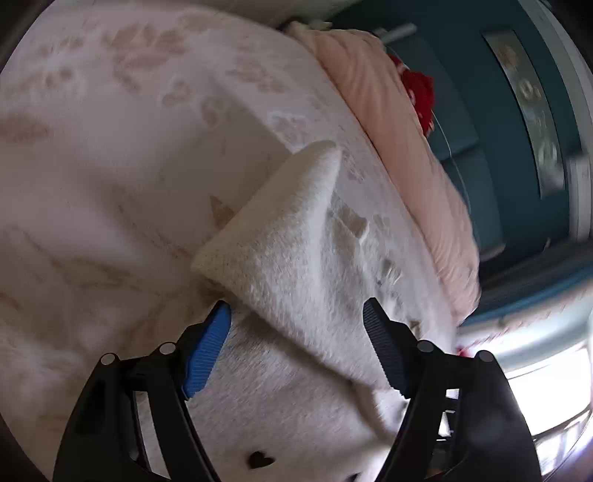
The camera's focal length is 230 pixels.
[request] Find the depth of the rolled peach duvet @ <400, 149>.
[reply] 61.0 centimetres.
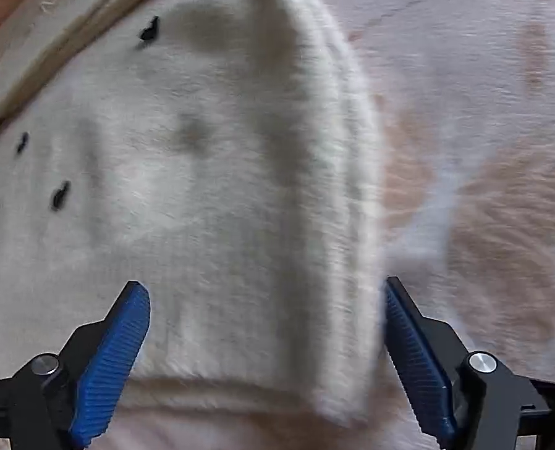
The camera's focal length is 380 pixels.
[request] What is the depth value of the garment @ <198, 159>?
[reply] 16.1 centimetres.
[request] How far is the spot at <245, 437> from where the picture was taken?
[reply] 13.2 centimetres.
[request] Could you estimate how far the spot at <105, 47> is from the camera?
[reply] 25.9 centimetres.
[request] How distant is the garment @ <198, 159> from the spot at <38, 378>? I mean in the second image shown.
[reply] 11.4 centimetres.
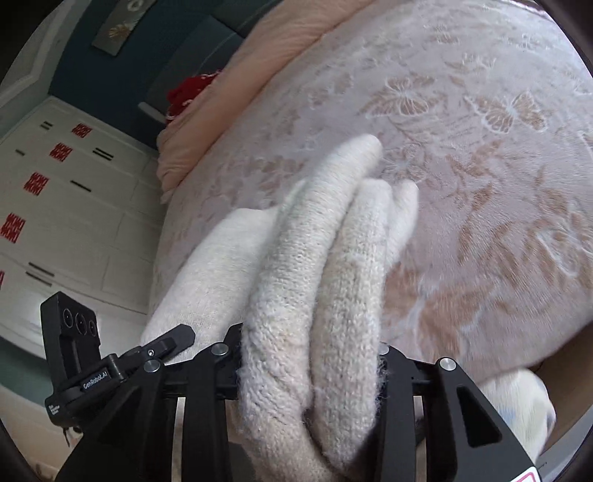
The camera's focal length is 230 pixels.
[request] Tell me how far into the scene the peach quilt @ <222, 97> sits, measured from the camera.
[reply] 79.7 centimetres.
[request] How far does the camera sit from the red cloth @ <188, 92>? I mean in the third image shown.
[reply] 103.7 centimetres.
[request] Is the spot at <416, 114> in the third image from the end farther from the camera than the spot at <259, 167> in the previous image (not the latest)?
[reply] Yes.
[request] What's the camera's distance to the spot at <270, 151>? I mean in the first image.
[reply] 20.8 centimetres.
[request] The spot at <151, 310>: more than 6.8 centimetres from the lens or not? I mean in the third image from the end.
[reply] Yes.
